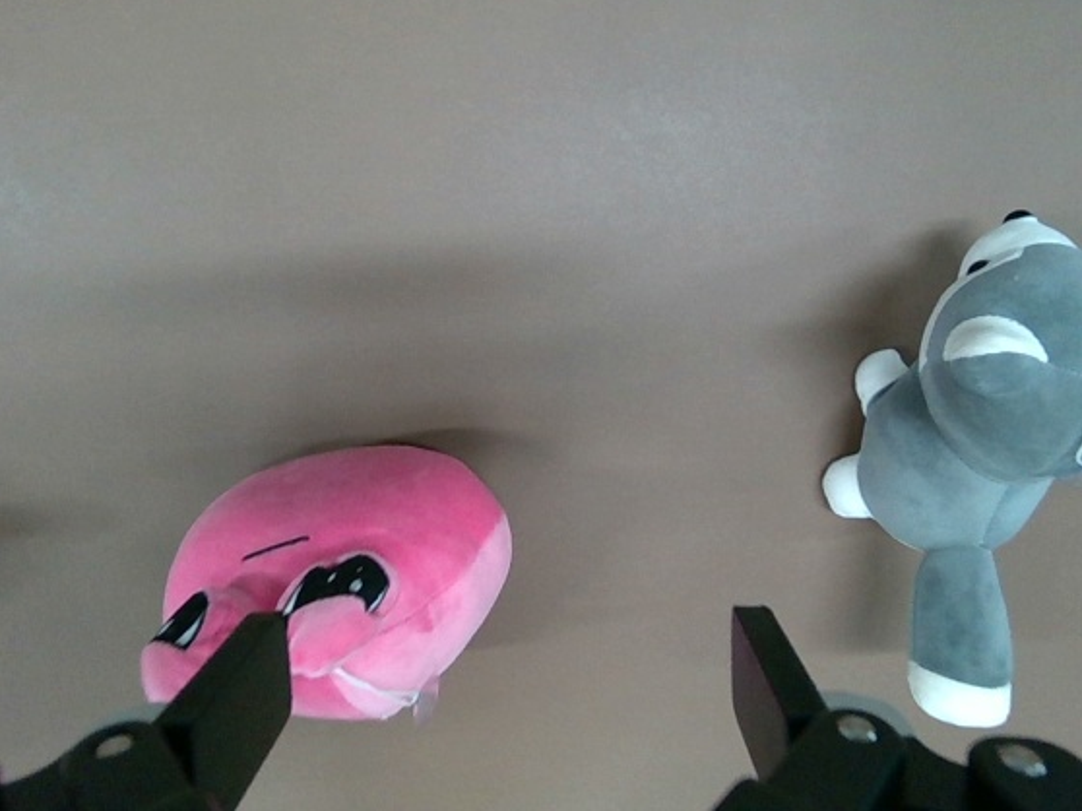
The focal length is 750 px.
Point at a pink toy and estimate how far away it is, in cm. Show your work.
Location: (377, 548)
Edge pixels: (176, 561), (496, 597)
Span in the image = √((496 - 176)² + (597 - 561)²) = 322 px
Physical span ≈ 16.2 cm
Distance from the camera = focal length × physical span / span in the image = 750 × 16.2 / 322 = 37.7 cm
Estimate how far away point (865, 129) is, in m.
0.455
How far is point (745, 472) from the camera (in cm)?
49.3
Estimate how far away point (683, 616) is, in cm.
51.2
